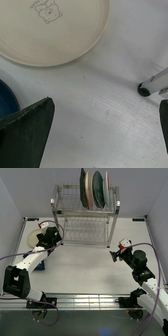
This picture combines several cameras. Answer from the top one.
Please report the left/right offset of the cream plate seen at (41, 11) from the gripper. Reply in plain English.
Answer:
Lining my fingers up with the cream plate seen at (41, 11) takes a sideways move of 10.8 centimeters left.
